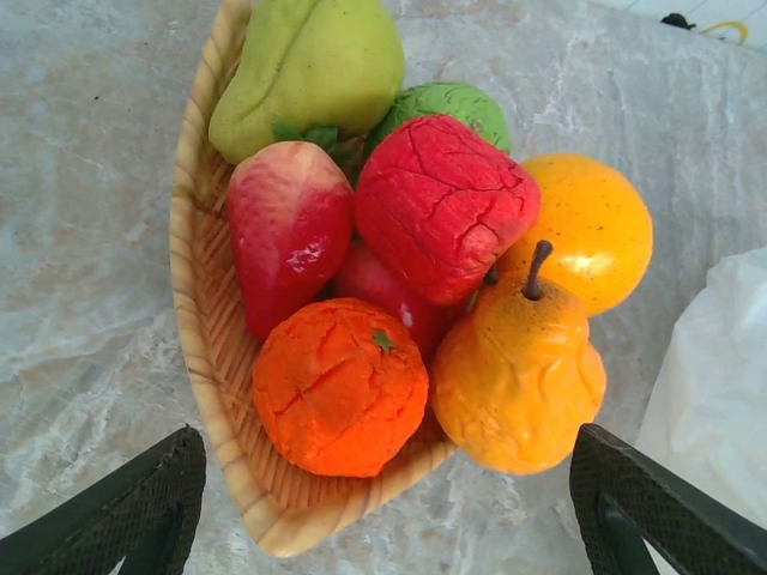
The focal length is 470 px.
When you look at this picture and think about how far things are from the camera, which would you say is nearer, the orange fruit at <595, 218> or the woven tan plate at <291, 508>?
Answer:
the woven tan plate
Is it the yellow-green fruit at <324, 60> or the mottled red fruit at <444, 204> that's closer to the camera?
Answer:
the mottled red fruit
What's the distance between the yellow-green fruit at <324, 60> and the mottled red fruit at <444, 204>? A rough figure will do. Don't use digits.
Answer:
eight centimetres
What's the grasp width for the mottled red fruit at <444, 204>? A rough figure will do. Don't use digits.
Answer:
five centimetres
